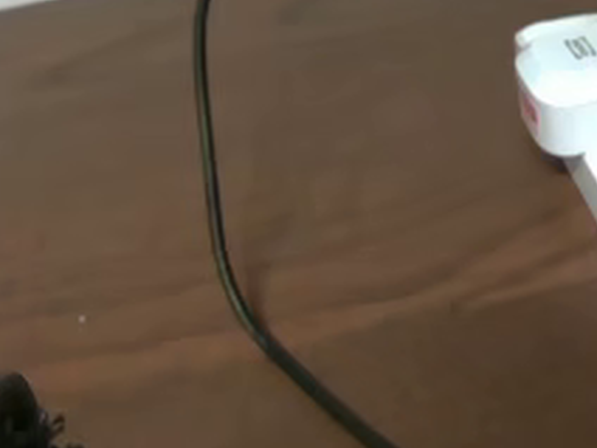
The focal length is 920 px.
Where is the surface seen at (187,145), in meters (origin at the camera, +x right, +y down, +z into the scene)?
(-0.050, -0.038, 0.451)

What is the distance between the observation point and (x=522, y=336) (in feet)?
1.005

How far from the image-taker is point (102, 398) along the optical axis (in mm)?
339

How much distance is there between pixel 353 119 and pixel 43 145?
0.159 metres

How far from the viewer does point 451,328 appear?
31.8 cm

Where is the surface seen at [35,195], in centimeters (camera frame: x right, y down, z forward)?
(-11.6, -1.5, 44.9)

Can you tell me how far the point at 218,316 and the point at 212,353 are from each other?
0.017m

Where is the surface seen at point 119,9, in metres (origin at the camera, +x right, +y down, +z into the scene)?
(-0.107, -0.133, 0.585)

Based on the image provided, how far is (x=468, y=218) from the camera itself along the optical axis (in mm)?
358

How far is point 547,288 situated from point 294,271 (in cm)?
9.8

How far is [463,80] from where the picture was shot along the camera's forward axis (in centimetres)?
43.4

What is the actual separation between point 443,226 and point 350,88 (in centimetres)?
12.0

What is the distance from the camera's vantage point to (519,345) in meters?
0.305

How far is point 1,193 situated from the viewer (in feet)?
1.506

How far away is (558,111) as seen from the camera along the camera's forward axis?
0.332 metres

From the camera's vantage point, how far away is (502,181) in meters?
0.369
